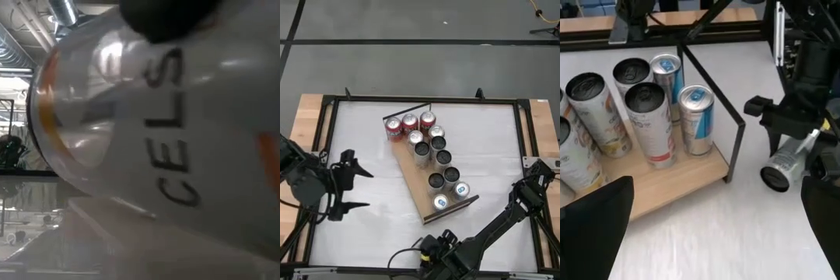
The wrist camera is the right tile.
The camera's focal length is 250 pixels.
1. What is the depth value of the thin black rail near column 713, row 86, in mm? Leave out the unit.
365
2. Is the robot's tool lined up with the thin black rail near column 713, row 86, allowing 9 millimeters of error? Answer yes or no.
no
